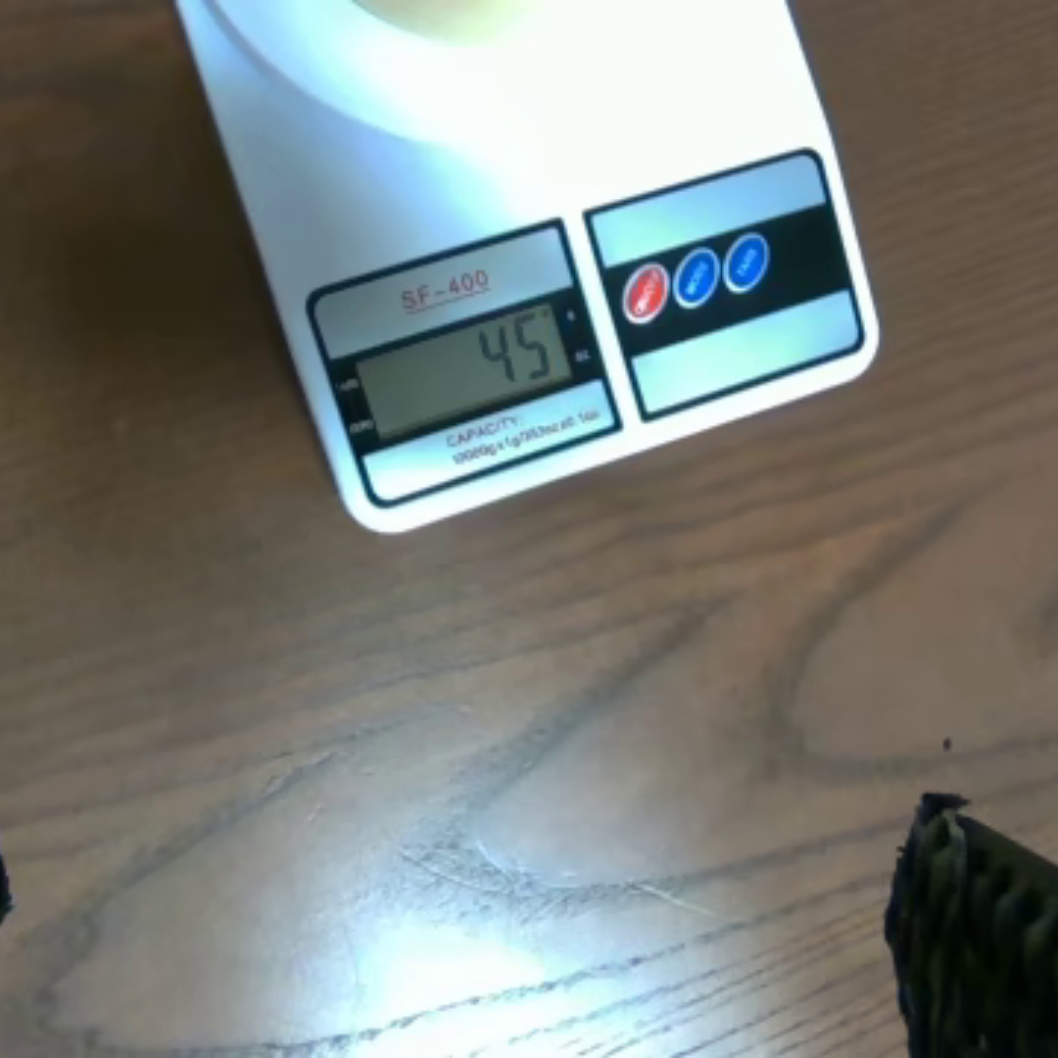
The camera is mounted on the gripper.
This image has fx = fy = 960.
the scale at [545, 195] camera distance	237 mm
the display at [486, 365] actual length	51 mm
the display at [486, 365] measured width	20 mm
